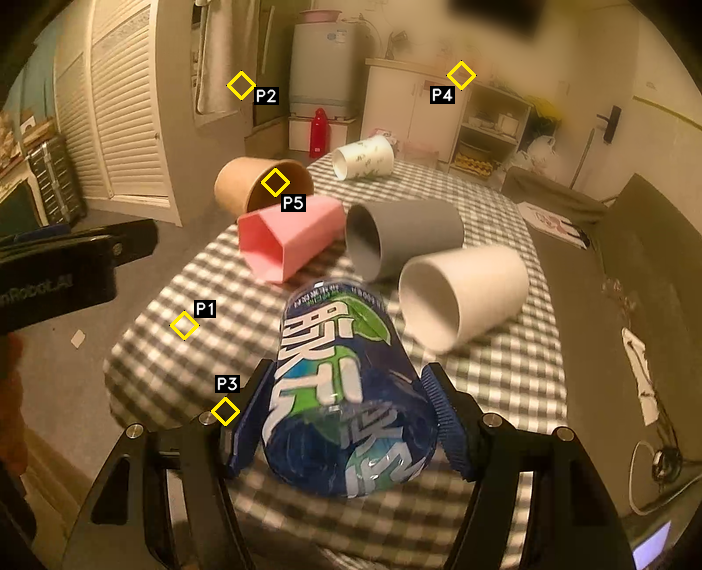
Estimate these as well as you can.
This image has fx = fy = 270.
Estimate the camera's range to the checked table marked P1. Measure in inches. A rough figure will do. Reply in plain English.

About 8 inches from the camera.

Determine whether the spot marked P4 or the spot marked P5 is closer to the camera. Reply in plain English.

That would be the spot marked P5.

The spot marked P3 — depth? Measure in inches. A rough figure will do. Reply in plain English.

3 inches from the camera.

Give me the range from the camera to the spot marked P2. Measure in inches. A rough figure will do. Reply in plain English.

Roughly 40 inches.

